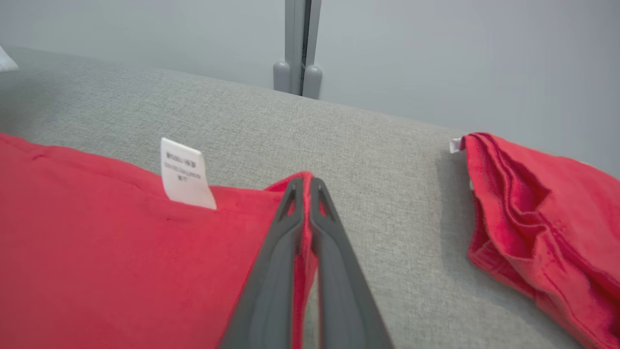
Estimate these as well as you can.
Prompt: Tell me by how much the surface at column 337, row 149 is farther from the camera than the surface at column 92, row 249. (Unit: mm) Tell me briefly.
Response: 81 millimeters farther.

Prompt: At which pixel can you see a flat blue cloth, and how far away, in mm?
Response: There isn't a flat blue cloth in this view.

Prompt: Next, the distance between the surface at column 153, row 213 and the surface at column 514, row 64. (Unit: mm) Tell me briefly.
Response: Somewhere around 589 millimeters.

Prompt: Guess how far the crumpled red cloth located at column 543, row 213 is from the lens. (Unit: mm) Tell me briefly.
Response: That's 112 millimeters.

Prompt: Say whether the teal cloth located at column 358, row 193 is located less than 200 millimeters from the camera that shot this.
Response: I can't see the teal cloth here.

